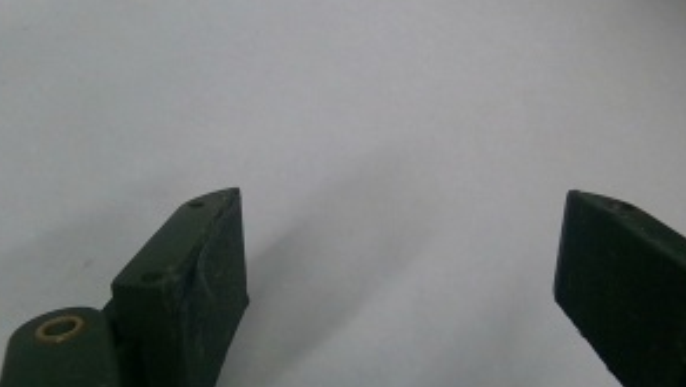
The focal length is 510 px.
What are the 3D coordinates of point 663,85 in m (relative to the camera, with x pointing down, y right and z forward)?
(-0.043, 0.129, 0.204)

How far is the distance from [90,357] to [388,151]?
110mm

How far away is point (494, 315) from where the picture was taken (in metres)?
0.144

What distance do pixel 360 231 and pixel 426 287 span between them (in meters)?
0.024

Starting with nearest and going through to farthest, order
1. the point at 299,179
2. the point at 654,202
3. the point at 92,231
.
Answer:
the point at 92,231 → the point at 299,179 → the point at 654,202

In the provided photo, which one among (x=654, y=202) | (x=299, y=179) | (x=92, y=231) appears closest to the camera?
(x=92, y=231)

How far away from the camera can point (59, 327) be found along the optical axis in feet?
0.217

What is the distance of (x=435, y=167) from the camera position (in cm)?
15.7

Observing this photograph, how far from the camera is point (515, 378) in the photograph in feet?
0.452

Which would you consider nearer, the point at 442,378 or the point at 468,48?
the point at 442,378

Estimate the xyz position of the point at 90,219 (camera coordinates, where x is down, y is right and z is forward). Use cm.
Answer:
(0.6, -6.1, 12.3)

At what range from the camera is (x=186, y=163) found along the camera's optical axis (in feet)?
0.446

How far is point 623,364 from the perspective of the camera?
8.3 centimetres

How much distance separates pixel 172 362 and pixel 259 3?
12.5 centimetres

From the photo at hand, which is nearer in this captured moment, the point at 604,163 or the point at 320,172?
the point at 320,172

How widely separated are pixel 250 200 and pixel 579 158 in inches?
4.50

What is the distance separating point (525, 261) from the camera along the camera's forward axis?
0.503 feet

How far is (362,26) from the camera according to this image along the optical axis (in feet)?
0.559

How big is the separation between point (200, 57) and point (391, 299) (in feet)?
0.286

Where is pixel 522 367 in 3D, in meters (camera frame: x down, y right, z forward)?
(0.049, 0.050, 0.140)

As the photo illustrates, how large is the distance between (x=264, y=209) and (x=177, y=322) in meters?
0.072

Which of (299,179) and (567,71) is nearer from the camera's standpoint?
(299,179)

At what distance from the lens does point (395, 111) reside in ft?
0.529
